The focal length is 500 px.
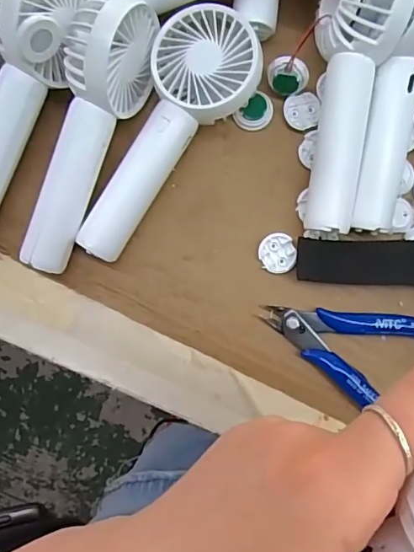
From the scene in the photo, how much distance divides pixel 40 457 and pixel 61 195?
0.850 m

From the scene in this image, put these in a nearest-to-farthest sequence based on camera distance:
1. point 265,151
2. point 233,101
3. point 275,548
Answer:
point 275,548 → point 233,101 → point 265,151

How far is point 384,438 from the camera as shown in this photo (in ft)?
0.388

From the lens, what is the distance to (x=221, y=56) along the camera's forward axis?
261 mm

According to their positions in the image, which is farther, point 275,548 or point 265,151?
point 265,151

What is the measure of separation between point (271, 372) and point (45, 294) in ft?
0.447

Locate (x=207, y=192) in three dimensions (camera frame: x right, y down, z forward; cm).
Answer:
(0.0, -4.8, 28.8)

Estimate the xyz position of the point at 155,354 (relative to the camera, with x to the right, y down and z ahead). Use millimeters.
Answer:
(-29, 45, 283)

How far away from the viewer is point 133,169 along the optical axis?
264mm

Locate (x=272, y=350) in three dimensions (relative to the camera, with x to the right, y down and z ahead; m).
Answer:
(0.037, 0.042, 0.282)

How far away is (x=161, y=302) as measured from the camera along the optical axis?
0.284 m

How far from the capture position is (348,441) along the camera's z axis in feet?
0.395

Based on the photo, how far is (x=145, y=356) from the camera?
28.3cm

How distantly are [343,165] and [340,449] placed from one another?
181mm

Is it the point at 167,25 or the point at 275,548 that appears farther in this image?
the point at 167,25

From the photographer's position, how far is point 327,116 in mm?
265

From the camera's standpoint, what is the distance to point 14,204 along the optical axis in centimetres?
28.6

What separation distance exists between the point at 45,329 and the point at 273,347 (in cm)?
13.0

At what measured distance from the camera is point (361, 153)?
0.874 feet

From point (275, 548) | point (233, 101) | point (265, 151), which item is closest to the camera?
point (275, 548)

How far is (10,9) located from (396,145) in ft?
0.668

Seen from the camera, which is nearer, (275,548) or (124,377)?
(275,548)

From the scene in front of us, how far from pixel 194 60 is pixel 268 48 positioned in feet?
0.190
